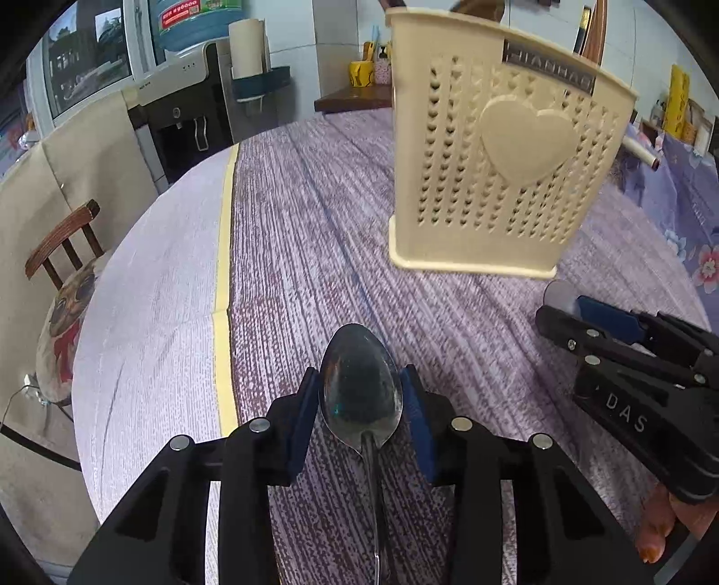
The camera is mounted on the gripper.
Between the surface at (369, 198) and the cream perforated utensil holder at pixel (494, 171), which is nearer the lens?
the cream perforated utensil holder at pixel (494, 171)

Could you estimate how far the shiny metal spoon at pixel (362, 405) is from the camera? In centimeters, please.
10.7 cm

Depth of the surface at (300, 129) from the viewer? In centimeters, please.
38.9 cm

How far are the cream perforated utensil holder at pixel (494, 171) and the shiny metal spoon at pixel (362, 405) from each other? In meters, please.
0.129 m

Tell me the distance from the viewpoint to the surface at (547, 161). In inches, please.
4.1 in

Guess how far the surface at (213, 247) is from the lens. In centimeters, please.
20.3 cm

